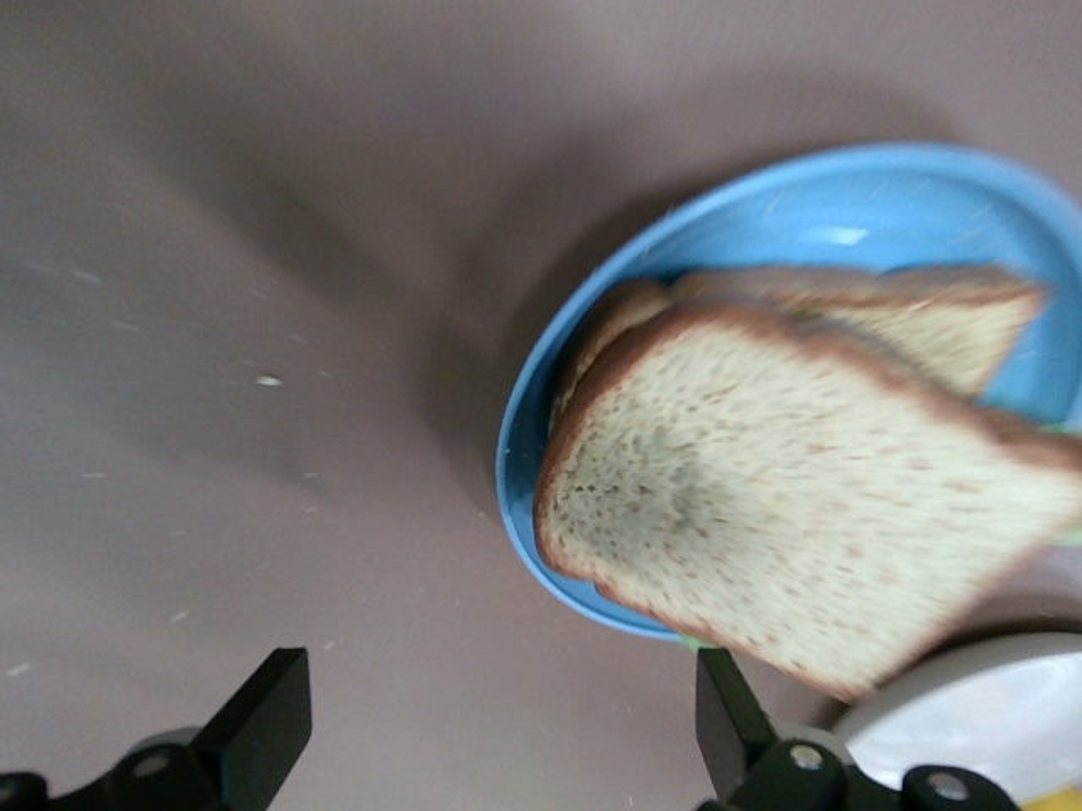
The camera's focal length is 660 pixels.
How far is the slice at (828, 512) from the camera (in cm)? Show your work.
Actual span ≈ 13.1 cm
Edge pixels: (578, 393), (985, 587)
Apparent span = √((985 − 578)² + (587 − 393)²) = 451 px
Depth = focal length × actual span / apparent span = 660 × 13.1 / 451 = 19.2 cm
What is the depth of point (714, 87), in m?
0.166
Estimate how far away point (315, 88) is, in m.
0.156
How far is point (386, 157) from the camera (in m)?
0.167
